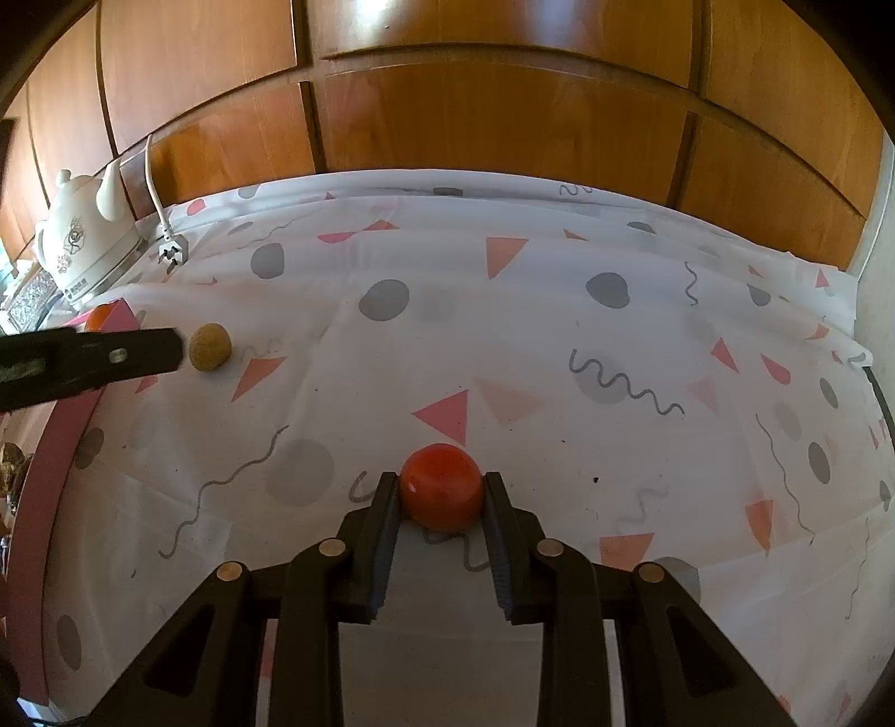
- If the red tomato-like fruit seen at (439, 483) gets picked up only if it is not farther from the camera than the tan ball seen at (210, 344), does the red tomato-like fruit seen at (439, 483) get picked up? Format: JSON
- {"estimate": "yes"}
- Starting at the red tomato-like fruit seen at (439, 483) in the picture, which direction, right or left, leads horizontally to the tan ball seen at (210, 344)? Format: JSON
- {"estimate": "left"}
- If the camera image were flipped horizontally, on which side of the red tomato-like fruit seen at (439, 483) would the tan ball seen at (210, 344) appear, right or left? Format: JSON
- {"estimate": "right"}
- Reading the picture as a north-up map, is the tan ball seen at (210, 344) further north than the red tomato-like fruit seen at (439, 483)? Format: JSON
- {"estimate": "yes"}
